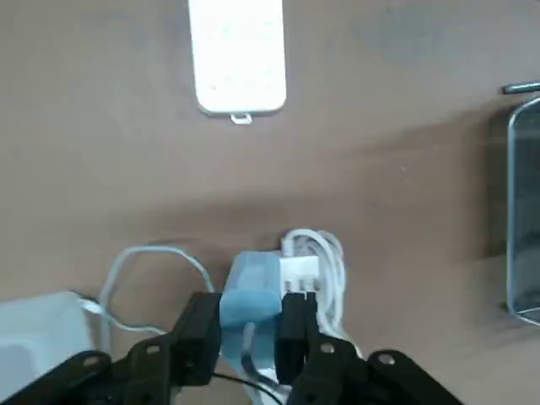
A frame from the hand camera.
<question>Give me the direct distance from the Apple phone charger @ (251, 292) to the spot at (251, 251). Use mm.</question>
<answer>Estimated: 211 millimeters.</answer>
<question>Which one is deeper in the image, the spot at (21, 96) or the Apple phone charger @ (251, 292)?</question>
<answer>The spot at (21, 96) is the more distant one.</answer>
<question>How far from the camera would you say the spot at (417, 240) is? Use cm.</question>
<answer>Looks like 38.5 centimeters.</answer>
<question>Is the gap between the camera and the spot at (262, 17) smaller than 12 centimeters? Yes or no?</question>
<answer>No</answer>
